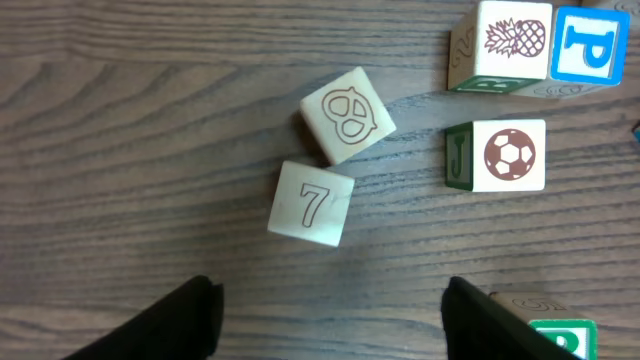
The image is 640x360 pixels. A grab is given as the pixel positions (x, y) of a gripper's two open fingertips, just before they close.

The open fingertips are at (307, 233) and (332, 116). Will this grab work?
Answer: No

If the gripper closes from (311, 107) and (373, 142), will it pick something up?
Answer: No

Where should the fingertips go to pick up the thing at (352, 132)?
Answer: [[276, 131], [375, 181]]

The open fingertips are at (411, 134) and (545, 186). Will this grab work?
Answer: Yes

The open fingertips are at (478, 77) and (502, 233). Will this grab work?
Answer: No

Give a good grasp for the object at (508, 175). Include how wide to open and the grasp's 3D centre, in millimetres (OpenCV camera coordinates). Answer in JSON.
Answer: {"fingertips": [[484, 202], [489, 110]], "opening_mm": 44, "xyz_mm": [79, -11, 154]}

